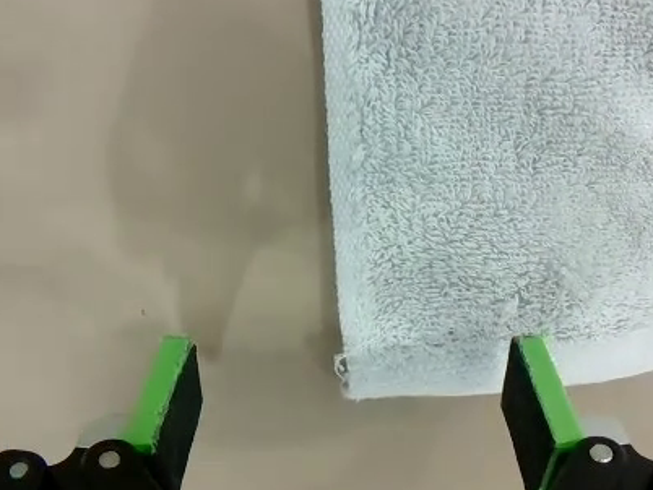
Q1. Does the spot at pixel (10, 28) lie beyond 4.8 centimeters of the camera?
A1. Yes.

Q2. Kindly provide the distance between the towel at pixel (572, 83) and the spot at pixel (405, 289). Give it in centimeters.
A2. Close to 6.5 centimeters.

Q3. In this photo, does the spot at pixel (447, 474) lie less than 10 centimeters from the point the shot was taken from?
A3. No.

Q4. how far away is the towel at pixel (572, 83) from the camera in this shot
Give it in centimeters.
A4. 12.4 centimeters or so.

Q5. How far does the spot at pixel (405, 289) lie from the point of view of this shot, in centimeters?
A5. Its depth is about 14.9 centimeters.

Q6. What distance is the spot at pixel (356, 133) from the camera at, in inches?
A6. 5.1 inches, roughly.

